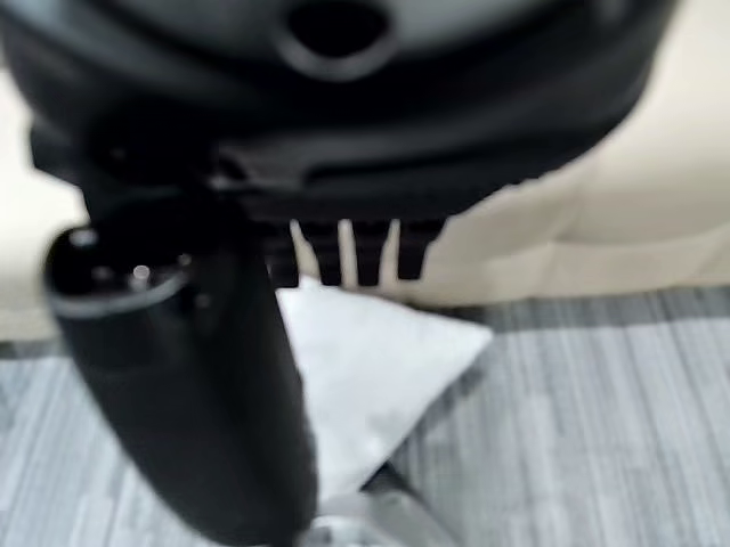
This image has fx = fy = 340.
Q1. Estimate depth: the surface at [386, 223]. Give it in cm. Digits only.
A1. 11.3

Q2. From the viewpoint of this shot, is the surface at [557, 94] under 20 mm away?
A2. no

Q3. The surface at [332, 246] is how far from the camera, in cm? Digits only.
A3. 11.7

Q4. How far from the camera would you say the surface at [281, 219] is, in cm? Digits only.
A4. 6.6

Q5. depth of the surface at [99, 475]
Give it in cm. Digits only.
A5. 72.2

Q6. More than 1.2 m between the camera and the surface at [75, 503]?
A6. no

